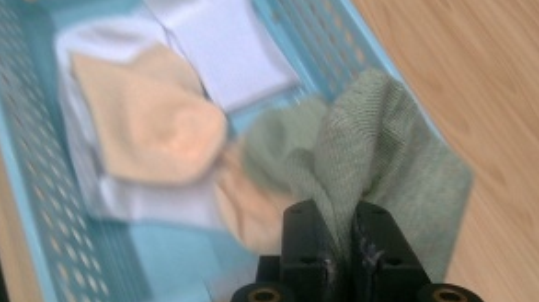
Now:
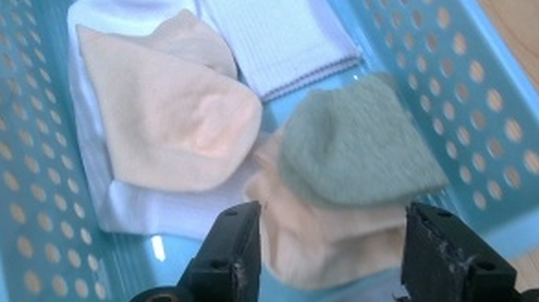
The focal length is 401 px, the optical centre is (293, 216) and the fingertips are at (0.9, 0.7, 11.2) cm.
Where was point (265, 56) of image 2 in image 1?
[226, 79]
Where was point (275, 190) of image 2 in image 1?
[239, 184]
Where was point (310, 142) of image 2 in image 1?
[267, 144]
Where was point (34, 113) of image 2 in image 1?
[36, 120]
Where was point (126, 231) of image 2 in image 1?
[114, 218]
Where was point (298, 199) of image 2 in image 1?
[258, 190]
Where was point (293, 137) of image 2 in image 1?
[254, 140]
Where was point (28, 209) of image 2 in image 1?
[44, 191]
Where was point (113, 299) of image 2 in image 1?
[105, 274]
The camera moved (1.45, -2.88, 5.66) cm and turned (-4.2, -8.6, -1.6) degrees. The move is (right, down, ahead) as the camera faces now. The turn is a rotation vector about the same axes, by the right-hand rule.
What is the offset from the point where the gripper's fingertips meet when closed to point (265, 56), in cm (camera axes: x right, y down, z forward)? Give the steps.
Match in image 1: (226, 79)
Lens distortion: small
With the camera's turn undone = (226, 79) rotated by (4.2, 8.6, 1.6) degrees = (290, 46)
Parallax in x = 290 - 265 = 25 px
Pixels from centre = 290 - 293 = -3 px
Depth = (focal length * move right - pixels from centre * move ahead) / parallax = (401 * 1.45 - (-3) * 5.66) / 25 = (581.45 - (-16.98)) / 25 = 598.43 / 25 = 23.9 cm
Right of the camera = (x - centre x) * depth / focal length = (265 - 293) * 23.9 / 401 = -1.7 cm
Down from the camera = (y - centre y) * depth / focal length = (56 - 216) * 23.9 / 401 = -9.5 cm
From the fingertips = (right, down, depth) - fingertips = (-1.7, -9.5, 23.9) - (0.9, 0.7, 11.2) = (-2.6, -10.2, 12.7) cm
Between the fingers? no
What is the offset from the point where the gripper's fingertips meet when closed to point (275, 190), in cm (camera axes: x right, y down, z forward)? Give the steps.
Match in image 1: (239, 184)
Lens distortion: small
With the camera's turn undone = (239, 184) rotated by (4.2, 8.6, 1.6) degrees = (301, 154)
Parallax in y = 154 - 190 = -36 px
Pixels from centre = 154 - 216 = -62 px
Depth = (focal length * move down - pixels from centre * move ahead) / parallax = (401 * (-2.88) - (-62) * 5.66) / (-36) = (-1154.88 - (-350.92)) / (-36) = -803.96 / (-36) = 22.3 cm
Right of the camera = (x - centre x) * depth / focal length = (275 - 293) * 22.3 / 401 = -1.0 cm
Down from the camera = (y - centre y) * depth / focal length = (190 - 216) * 22.3 / 401 = -1.4 cm
From the fingertips = (right, down, depth) - fingertips = (-1.0, -1.4, 22.3) - (0.9, 0.7, 11.2) = (-1.9, -2.1, 11.1) cm
Between the fingers? no
